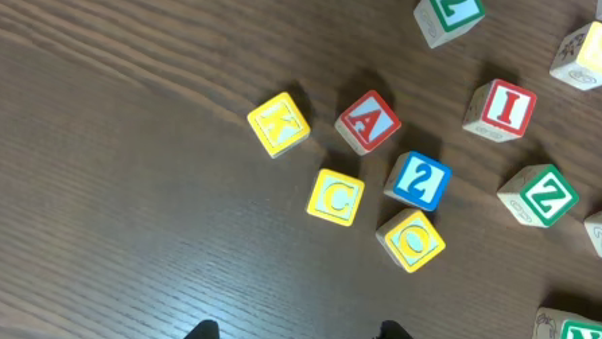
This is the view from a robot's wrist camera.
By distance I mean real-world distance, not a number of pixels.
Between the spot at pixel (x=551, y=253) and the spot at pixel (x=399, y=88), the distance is 15.9 cm.
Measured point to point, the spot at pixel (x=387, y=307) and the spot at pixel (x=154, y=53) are 23.9 cm apart.
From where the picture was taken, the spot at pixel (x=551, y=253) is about 30.7 cm away.
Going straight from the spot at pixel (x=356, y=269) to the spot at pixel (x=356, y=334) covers 4.5 cm.
